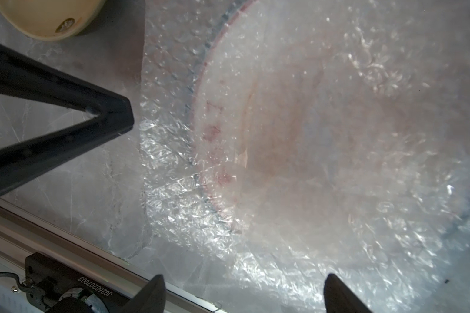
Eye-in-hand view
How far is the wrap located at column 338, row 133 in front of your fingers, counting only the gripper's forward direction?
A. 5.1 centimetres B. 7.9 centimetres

B

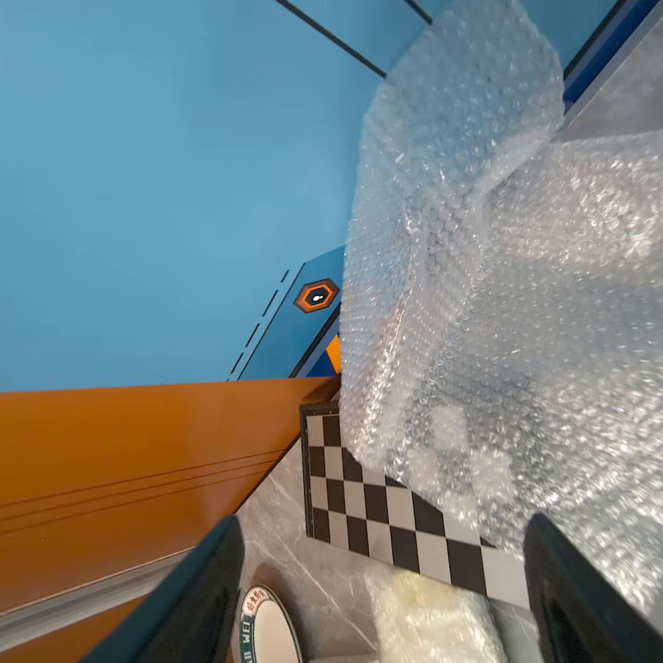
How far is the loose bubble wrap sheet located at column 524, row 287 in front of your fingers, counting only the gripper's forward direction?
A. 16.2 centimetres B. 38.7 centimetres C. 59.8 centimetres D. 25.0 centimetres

D

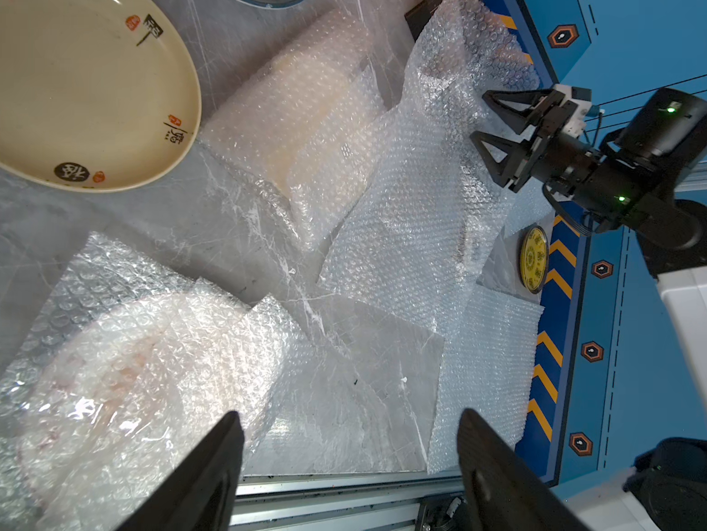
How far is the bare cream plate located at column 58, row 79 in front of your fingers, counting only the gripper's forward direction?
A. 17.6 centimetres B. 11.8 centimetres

A

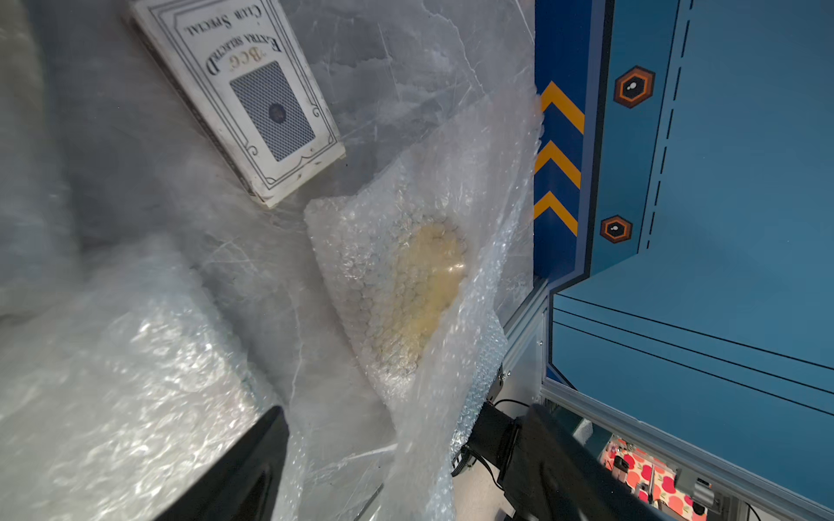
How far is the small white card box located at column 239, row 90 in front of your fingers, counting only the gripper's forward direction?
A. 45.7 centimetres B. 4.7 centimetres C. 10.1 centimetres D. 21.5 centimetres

C

